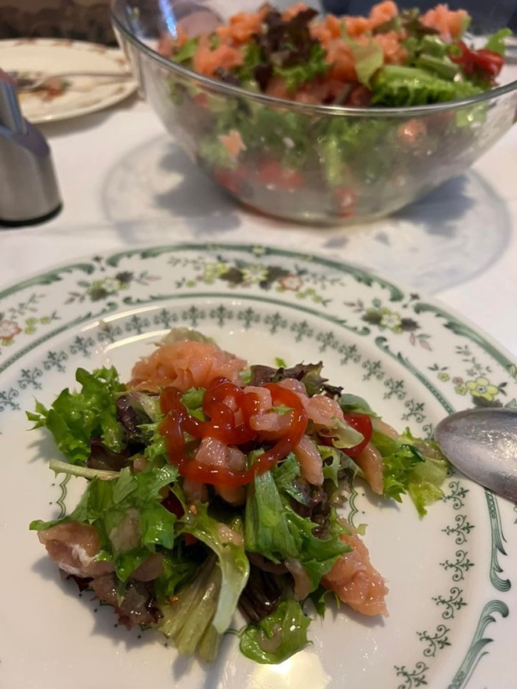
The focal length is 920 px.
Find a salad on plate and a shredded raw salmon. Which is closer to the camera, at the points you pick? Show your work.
Salad on plate: pixel (225, 494), depth ≈ 36.1 cm
Shredded raw salmon: pixel (185, 366), depth ≈ 40.2 cm
Comparison: 36.1 < 40.2
Answer: salad on plate
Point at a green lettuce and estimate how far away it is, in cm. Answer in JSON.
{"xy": [207, 585], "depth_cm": 36.1}
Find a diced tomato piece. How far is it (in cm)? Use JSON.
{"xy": [477, 59], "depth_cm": 55.3}
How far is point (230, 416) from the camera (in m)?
0.36
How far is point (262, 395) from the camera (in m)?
0.37
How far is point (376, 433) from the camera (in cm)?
40.6
